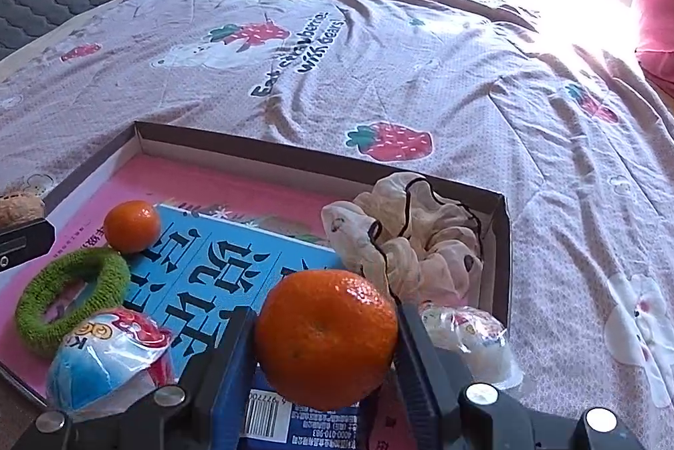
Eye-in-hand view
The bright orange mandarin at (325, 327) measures 0.036 meters across.
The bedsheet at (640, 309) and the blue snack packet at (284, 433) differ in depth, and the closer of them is the blue snack packet.
